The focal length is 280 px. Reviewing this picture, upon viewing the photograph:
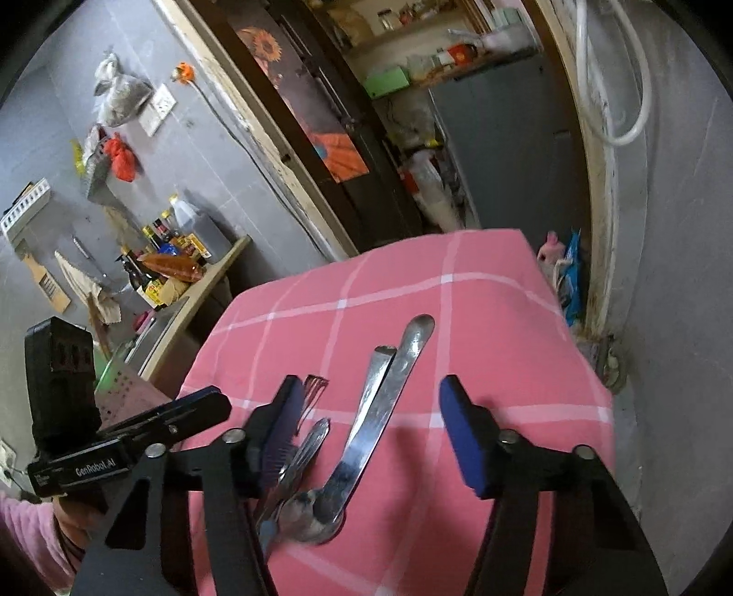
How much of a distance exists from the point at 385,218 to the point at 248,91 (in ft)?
3.582

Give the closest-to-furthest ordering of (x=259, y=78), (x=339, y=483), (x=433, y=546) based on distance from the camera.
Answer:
(x=433, y=546), (x=339, y=483), (x=259, y=78)

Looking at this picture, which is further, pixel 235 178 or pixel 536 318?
pixel 235 178

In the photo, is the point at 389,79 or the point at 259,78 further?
the point at 389,79

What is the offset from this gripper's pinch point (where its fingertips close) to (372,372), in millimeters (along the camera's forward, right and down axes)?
(66, 2, 8)

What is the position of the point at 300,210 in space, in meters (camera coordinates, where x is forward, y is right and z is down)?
(0.680, -0.172, -0.251)

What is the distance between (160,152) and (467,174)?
3.225ft

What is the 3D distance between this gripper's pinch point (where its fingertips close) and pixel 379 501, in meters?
0.072

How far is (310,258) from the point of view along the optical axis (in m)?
0.785

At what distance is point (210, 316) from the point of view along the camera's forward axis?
2.712 ft

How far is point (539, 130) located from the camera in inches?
25.20

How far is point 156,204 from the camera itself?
0.733 meters

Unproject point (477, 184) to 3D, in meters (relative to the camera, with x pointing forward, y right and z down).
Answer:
(0.838, 0.368, -0.421)

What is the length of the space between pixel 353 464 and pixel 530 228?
105.2 cm

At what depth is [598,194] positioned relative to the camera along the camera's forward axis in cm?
45.3

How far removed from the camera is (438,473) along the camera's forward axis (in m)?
0.127

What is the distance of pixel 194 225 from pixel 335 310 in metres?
0.649

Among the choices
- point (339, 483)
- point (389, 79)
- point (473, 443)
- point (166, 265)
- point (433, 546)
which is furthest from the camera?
point (389, 79)

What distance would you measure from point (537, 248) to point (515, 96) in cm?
59.6

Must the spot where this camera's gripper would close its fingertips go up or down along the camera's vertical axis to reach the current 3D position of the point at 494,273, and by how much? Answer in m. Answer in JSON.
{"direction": "up", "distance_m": 0.063}

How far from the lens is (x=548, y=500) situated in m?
0.088

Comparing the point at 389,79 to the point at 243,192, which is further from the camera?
the point at 389,79

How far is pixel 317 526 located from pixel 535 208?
1073mm

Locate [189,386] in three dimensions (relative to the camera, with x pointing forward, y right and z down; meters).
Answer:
(0.350, -0.266, 0.115)

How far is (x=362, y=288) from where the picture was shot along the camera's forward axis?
10.21 inches

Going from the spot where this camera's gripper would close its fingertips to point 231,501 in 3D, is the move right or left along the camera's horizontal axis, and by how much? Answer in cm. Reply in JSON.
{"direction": "left", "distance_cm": 3.3}

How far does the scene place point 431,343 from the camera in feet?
0.603
